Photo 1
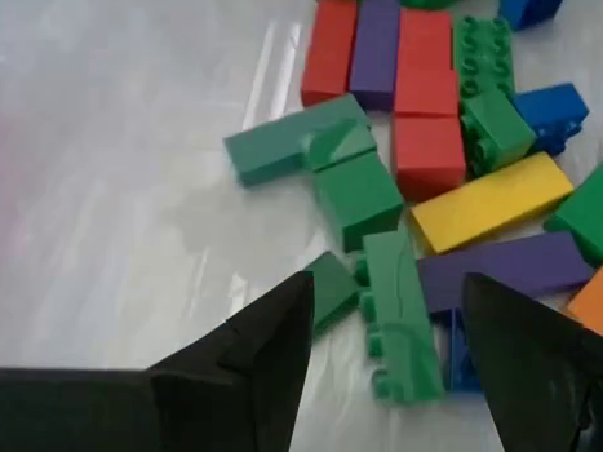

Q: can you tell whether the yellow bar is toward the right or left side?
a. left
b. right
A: b
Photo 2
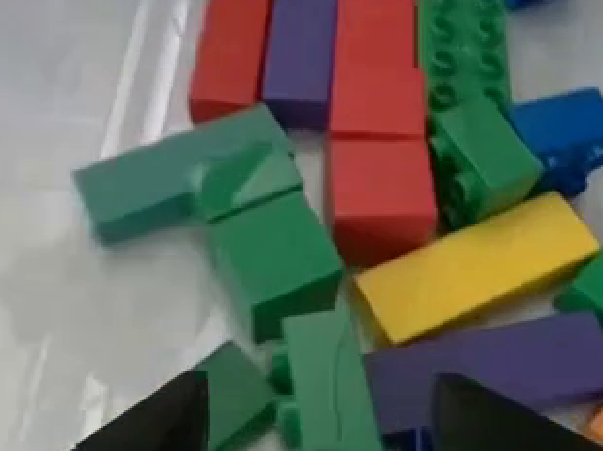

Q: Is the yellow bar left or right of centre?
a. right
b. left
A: a
